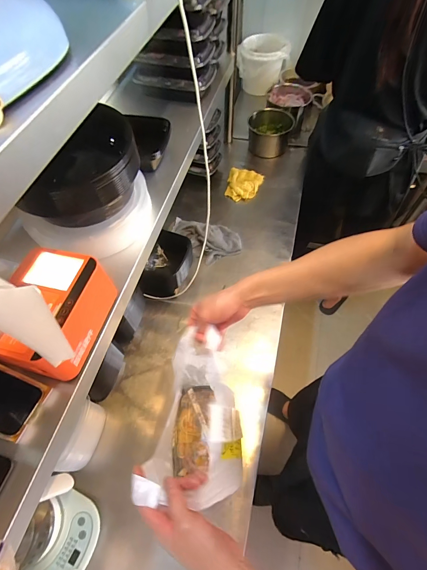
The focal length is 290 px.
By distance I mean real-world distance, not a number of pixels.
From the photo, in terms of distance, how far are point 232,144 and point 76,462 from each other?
113.3 centimetres

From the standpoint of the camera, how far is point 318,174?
0.978 metres

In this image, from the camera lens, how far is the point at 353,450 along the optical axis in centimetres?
34.1

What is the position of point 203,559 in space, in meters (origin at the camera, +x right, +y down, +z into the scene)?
(-0.012, 0.293, 0.286)

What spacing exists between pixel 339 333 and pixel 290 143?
0.842 m

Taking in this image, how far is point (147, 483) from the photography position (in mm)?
343

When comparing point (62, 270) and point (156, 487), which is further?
point (62, 270)

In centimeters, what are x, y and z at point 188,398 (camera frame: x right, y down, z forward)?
(-5.8, 25.5, 62.5)

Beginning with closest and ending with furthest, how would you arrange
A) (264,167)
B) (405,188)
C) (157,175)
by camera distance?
1. (157,175)
2. (405,188)
3. (264,167)

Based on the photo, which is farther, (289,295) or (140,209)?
(140,209)

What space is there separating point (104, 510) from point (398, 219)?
1490 millimetres

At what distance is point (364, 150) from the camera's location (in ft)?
2.861

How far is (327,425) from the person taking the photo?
40.4 centimetres

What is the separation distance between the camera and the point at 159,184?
2.203 feet

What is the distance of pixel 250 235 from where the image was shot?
949mm

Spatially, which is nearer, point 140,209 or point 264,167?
point 140,209

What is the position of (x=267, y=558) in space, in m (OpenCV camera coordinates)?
(0.205, 1.069, 1.048)

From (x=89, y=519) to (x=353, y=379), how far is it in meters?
0.557

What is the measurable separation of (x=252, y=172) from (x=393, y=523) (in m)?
1.006

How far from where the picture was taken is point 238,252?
889 mm

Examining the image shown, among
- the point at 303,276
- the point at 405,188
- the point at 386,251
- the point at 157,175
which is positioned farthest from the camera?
the point at 405,188

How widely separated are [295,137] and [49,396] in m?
1.186

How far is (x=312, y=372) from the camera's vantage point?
1376mm
